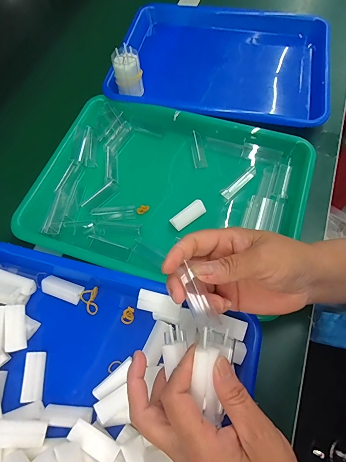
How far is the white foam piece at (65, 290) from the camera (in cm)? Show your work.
Edge pixels: (41, 281), (80, 296)
Real size ≈ 4.8 cm
Apparent size = √((80 − 41)² + (296 − 281)²) = 42 px
Focal length ≈ 300 px
Depth = focal length × real size / apparent size = 300 × 4.8 / 42 = 34.3 cm
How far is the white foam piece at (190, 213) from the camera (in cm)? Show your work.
Edge pixels: (173, 226), (203, 204)
Real size ≈ 4.8 cm
Apparent size = √((203 − 173)² + (226 − 204)²) = 37 px
Depth = focal length × real size / apparent size = 300 × 4.8 / 37 = 38.9 cm
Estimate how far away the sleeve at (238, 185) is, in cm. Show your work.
Edge pixels: (222, 197), (256, 169)
Real size ≈ 5.9 cm
Apparent size = √((256 − 222)² + (197 − 169)²) = 44 px
Depth = focal length × real size / apparent size = 300 × 5.9 / 44 = 40.2 cm
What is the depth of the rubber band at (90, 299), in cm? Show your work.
Edge pixels: (94, 287), (93, 315)
Real size ≈ 3.2 cm
Apparent size = √((94 − 93)² + (315 − 287)²) = 28 px
Depth = focal length × real size / apparent size = 300 × 3.2 / 28 = 34.3 cm
